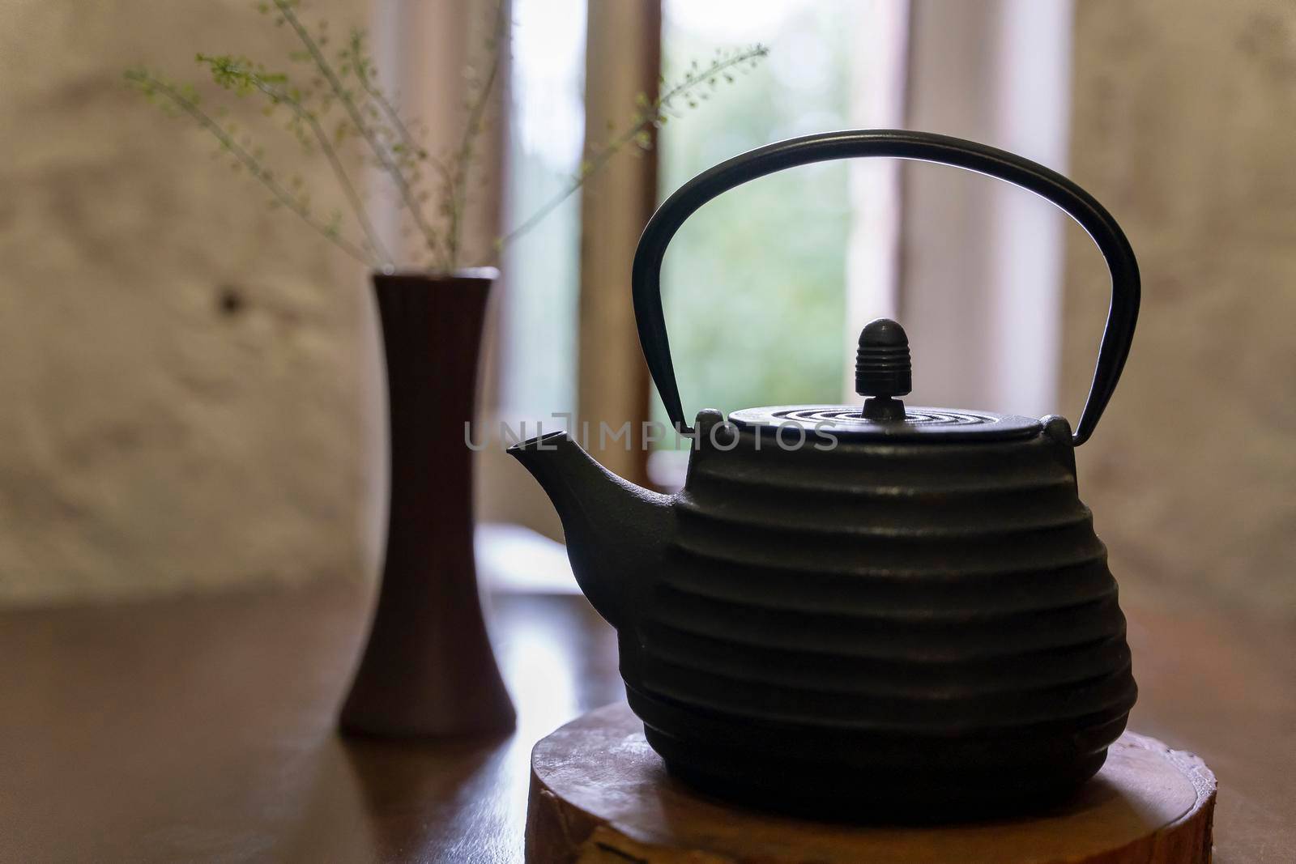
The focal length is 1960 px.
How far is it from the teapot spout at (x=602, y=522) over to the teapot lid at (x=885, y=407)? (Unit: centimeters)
9 cm
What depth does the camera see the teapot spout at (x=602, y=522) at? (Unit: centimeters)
57 cm
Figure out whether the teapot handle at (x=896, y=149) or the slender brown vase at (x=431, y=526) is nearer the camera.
the teapot handle
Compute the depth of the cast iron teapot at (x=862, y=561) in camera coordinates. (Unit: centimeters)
52 cm
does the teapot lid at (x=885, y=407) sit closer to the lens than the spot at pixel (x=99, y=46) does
yes
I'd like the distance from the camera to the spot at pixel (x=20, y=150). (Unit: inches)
35 in
